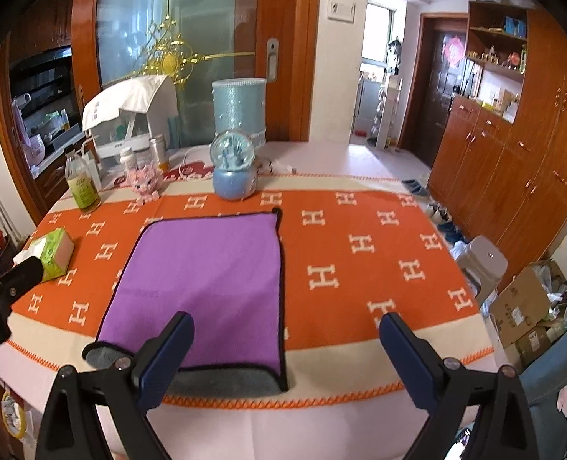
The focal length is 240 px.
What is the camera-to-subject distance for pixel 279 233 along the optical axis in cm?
44.3

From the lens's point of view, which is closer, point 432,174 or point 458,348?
point 458,348

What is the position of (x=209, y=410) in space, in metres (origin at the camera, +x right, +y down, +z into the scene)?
(-0.091, 0.215, 0.210)

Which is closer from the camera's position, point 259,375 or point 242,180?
point 259,375

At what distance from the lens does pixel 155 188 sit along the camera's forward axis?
1.729 feet

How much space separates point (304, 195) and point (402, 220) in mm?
236

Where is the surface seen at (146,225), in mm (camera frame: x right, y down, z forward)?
(-301, -15, 454)

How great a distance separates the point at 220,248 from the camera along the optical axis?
0.402 meters

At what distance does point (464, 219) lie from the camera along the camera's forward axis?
1540 mm

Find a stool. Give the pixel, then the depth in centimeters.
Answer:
(485, 259), 84.3 centimeters

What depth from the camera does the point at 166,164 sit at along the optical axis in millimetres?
628

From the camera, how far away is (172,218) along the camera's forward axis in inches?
18.17

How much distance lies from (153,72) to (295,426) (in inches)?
39.69

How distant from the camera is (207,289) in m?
0.339

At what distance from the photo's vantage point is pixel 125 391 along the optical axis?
51 mm

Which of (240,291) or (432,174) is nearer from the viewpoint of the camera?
(240,291)

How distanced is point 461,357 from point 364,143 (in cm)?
313.2

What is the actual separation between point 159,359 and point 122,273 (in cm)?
37.0
